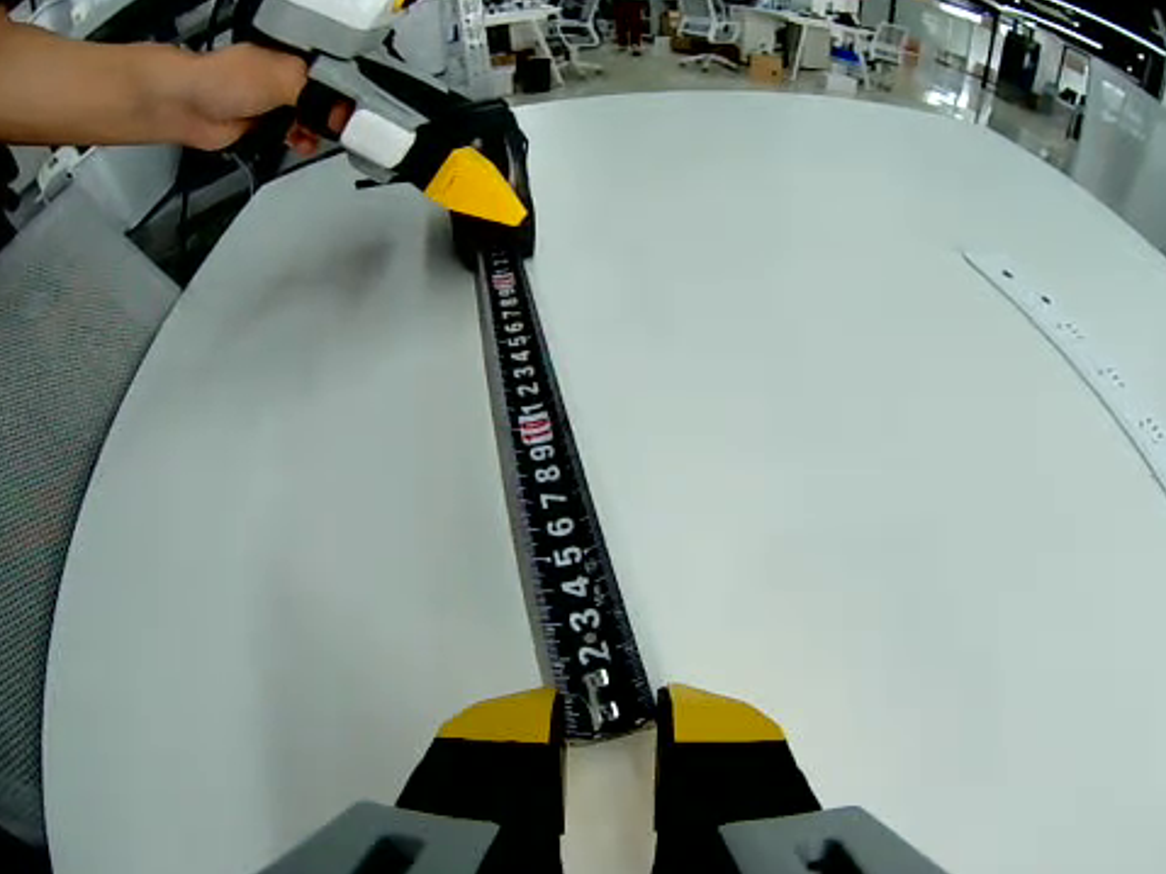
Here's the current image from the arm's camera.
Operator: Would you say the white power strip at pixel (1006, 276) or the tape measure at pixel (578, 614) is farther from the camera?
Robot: white power strip
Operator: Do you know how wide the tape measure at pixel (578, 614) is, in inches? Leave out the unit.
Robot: 0.9
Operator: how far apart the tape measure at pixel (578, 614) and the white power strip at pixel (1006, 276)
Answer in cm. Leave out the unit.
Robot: 36.1
